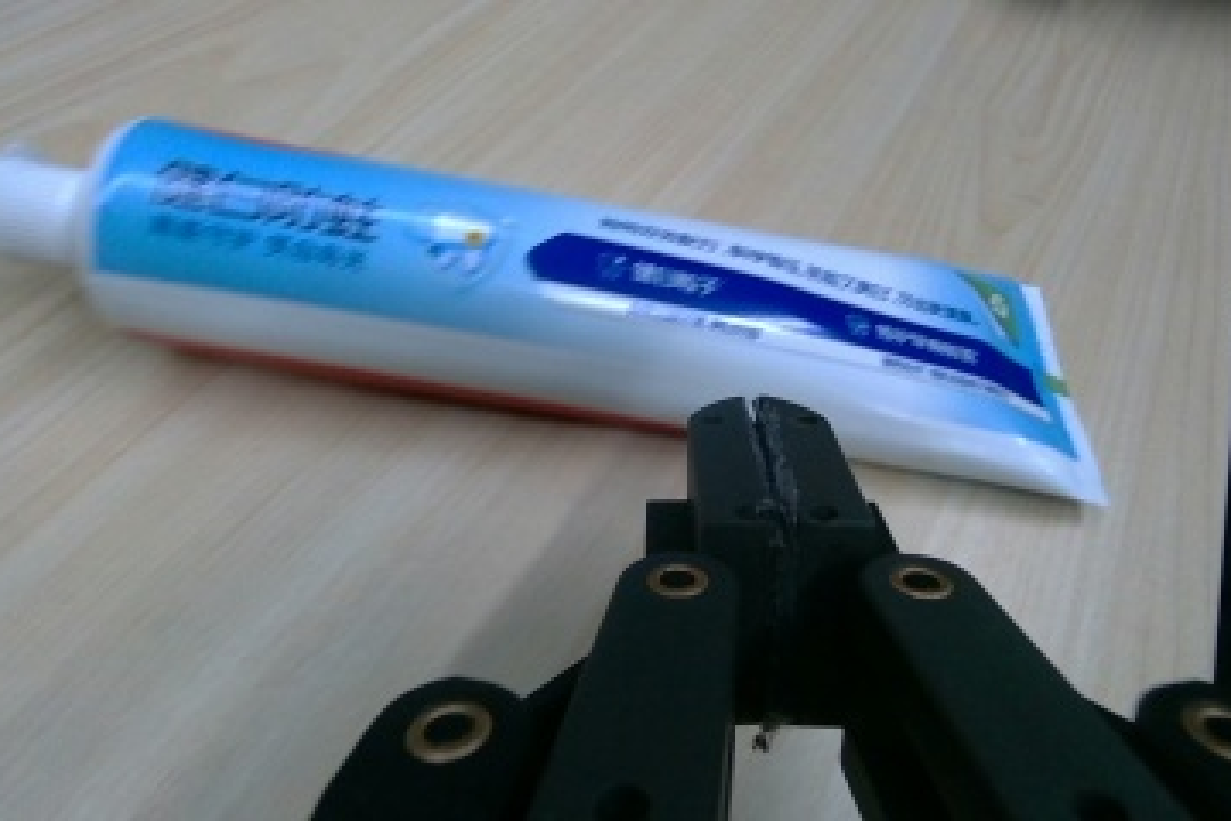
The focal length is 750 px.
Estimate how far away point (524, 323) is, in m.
0.12
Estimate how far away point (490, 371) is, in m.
0.13
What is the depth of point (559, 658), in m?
0.12
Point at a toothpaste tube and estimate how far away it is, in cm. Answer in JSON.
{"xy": [528, 292], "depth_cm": 12.4}
